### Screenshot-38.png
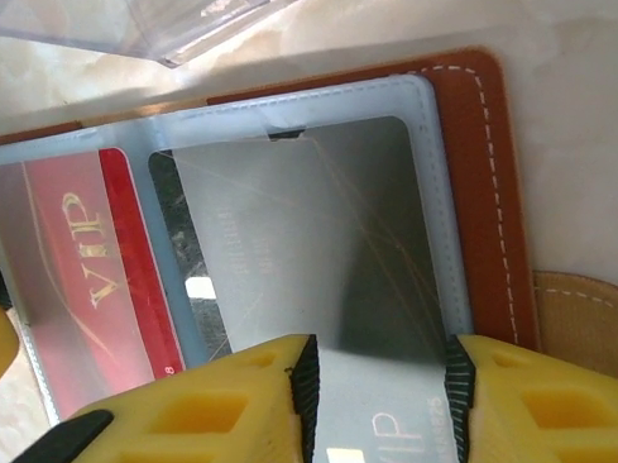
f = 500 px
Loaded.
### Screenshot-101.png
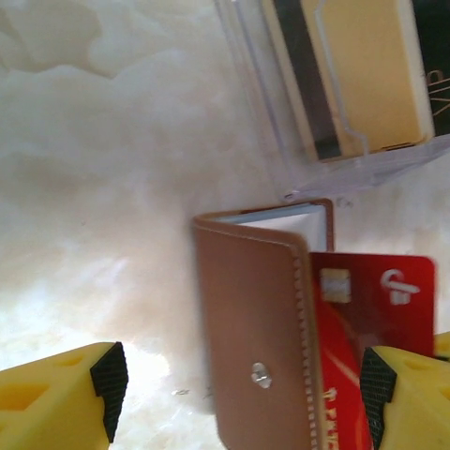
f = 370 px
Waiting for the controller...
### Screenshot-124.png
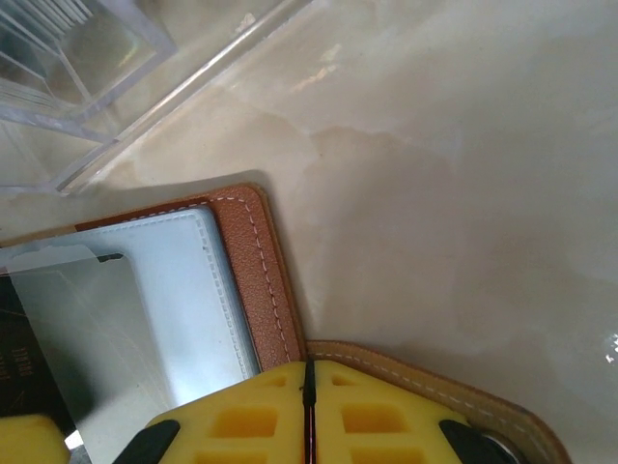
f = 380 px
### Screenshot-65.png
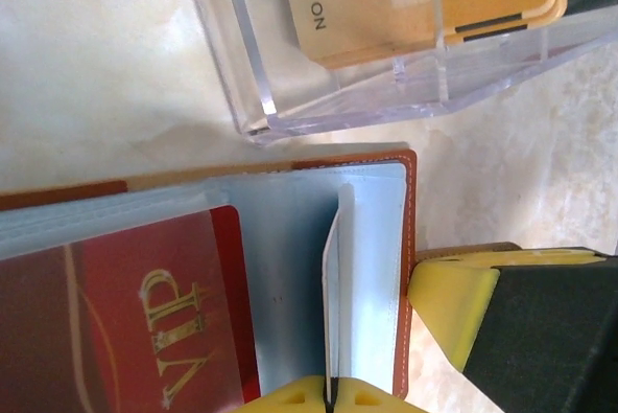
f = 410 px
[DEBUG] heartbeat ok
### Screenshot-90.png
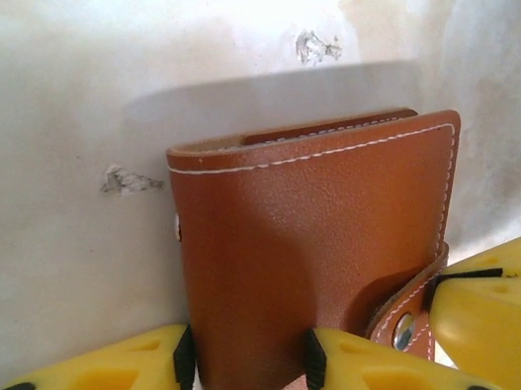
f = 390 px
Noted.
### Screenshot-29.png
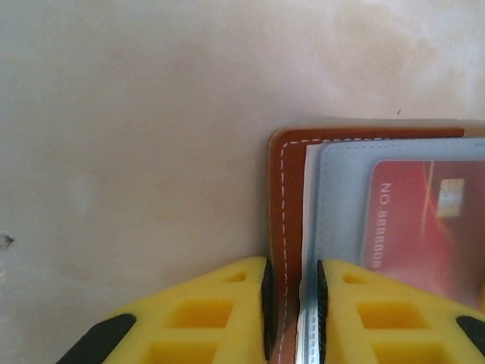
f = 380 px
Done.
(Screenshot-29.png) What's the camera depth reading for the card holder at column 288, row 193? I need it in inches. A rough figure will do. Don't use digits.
Three inches
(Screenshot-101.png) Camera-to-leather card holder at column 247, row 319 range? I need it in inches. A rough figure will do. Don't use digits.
Five inches
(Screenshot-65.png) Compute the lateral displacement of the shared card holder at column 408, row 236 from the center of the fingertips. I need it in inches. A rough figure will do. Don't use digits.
Right by one inch
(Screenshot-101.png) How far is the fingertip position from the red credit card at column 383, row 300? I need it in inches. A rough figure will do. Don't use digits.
Two inches
